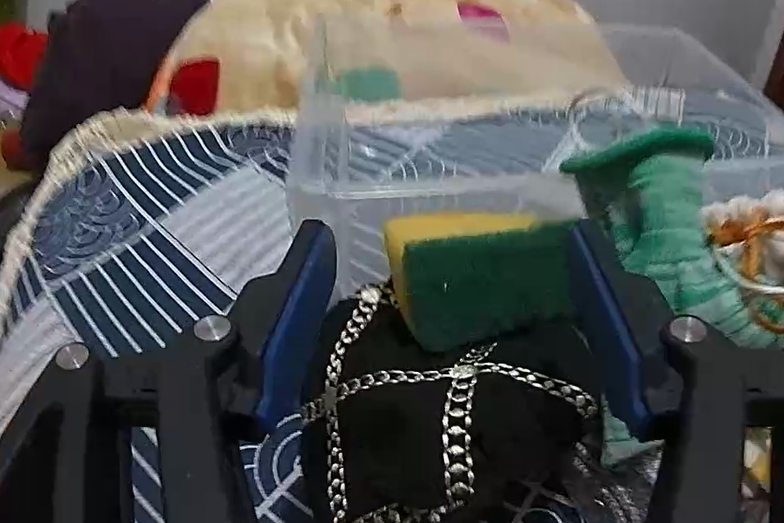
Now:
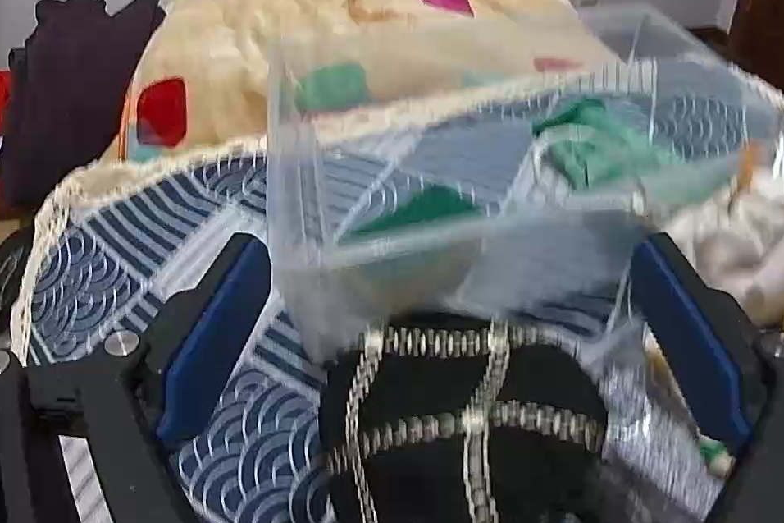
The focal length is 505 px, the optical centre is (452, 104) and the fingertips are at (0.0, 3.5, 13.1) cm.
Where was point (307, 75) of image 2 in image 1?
[341, 71]
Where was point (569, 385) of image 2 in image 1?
[567, 357]
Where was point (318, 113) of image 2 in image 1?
[349, 99]
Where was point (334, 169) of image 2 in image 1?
[358, 146]
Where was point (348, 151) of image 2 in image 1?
[375, 132]
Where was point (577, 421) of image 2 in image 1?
[570, 390]
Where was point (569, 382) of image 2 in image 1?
[568, 353]
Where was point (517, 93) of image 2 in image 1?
[546, 104]
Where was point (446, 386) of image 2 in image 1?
[440, 346]
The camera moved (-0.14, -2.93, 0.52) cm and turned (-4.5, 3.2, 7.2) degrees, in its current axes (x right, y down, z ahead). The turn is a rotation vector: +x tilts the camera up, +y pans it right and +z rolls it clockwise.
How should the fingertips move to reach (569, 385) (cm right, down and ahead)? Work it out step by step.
In image 1: (567, 357)
Lens distortion: too large to triangulate
Depth ≈ 14.1 cm
Right of the camera ≈ 3.8 cm
Down from the camera ≈ 9.0 cm
From the fingertips = (right, down, depth) - fingertips = (3.8, 9.0, 14.1) - (0.0, 3.5, 13.1) = (3.8, 5.5, 1.0) cm
Between the fingers? no
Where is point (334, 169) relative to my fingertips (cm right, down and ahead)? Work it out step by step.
In image 1: (358, 146)
Lens distortion: small
Corrected for the turn = (358, 146) rotated by (4.5, -3.2, -7.2) degrees = (333, 120)
Parallax in y = 120 - 169 = -49 px
Pixels from centre = 120 - 104 = 16 px
Depth = (focal length × move down - pixels from centre × move ahead) / parallax = (505 × (-2.93) - 16 × 0.52) / (-49) = (-1479.65 - 8.32) / (-49) = -1487.97 / (-49) = 30.4 cm
Right of the camera ≈ -7.3 cm
Down from the camera ≈ 4.0 cm
From the fingertips = (right, down, depth) - fingertips = (-7.3, 4.0, 30.4) - (0.0, 3.5, 13.1) = (-7.3, 0.5, 17.3) cm
Between the fingers? no
